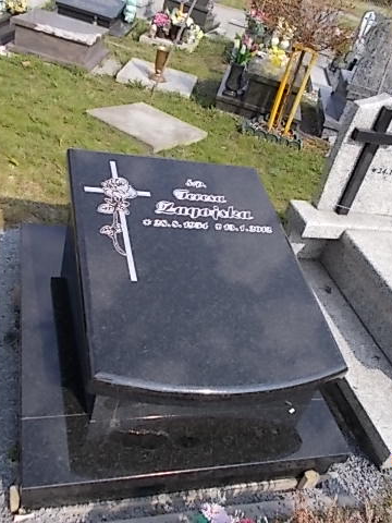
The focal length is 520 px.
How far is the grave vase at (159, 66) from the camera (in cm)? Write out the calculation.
Endpoints: (164, 45), (156, 82)
True size ≈ 32.5 cm
Apparent size = √((164 - 156)² + (82 - 45)²) = 38 px
Depth = focal length · true size / apparent size = 520 · 32.5 / 38 = 444.7 cm
